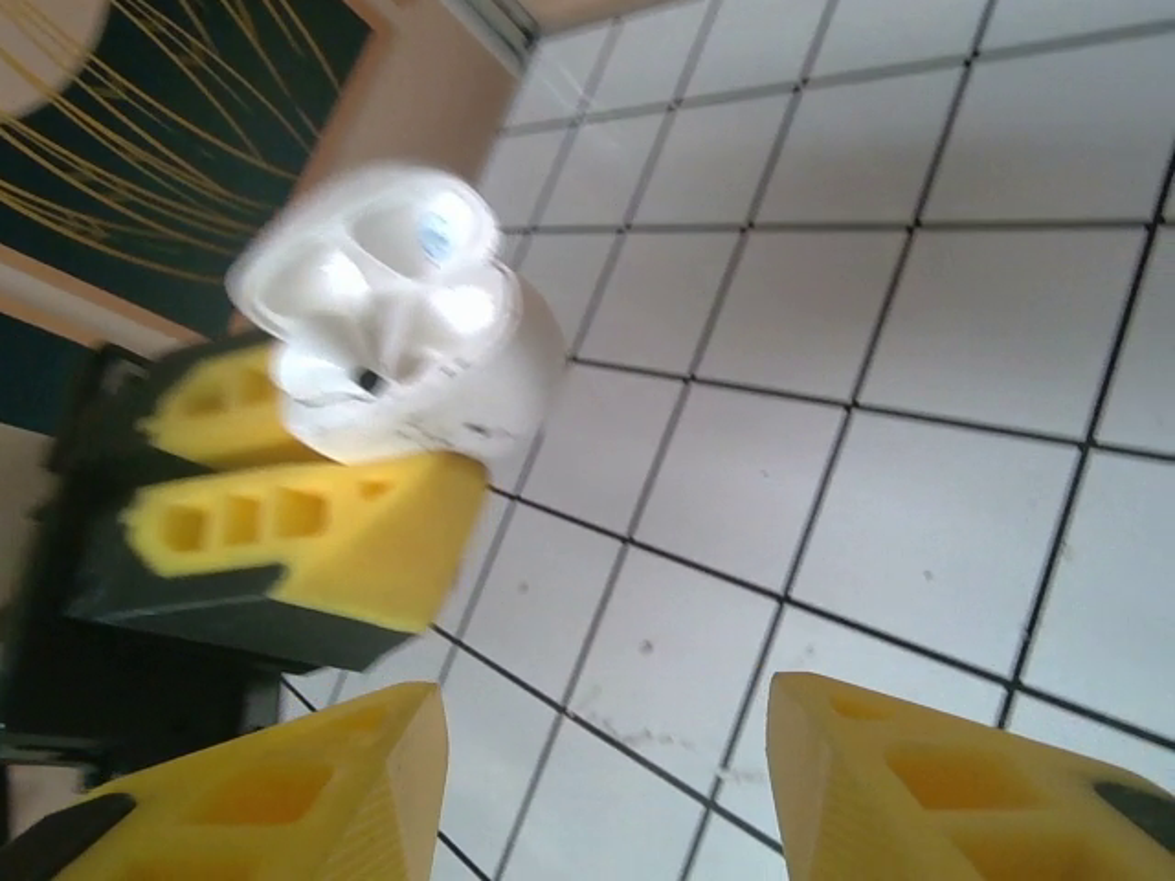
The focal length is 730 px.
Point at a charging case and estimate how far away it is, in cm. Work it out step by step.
Pixel: (414, 312)
Opposite edges: (315, 190), (466, 454)
Size in the image = √((466 - 315)² + (454 - 190)²) = 304 px
Actual size ≈ 4.9 cm
Depth = focal length · actual size / size in the image = 730 · 4.9 / 304 = 11.8 cm
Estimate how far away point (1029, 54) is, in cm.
36.1
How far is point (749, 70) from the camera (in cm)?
48.1
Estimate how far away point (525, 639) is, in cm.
43.4
